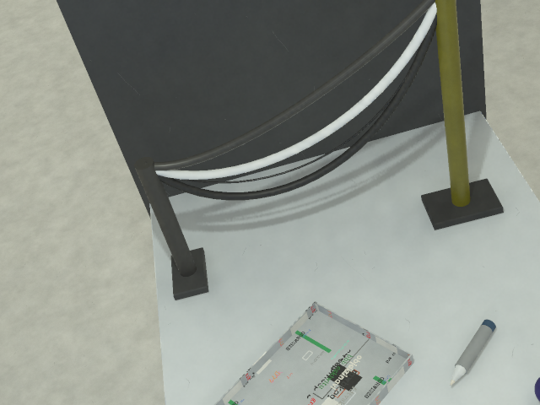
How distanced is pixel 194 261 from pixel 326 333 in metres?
0.28

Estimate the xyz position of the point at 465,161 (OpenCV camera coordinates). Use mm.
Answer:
(302, -63, 1263)

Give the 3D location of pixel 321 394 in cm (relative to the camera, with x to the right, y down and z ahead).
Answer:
(7.1, 26.5, 112.8)

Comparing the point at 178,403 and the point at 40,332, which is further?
the point at 40,332

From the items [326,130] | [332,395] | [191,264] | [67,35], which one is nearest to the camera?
[332,395]

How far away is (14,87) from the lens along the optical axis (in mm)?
3779

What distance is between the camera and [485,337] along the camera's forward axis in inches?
44.26

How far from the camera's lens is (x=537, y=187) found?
8.444 ft

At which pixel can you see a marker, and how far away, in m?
(472, 349), 1.110 m

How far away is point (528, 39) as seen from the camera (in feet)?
10.43

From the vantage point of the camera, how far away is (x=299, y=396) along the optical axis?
113.3 centimetres

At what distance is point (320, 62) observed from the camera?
1.39 m

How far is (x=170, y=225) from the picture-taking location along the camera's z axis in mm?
1263

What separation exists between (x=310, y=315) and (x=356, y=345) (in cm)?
9.3

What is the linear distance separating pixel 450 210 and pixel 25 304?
1.78 meters

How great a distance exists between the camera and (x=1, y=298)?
273.4cm

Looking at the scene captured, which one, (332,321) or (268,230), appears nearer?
(332,321)

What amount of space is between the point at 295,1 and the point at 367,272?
44.8 cm
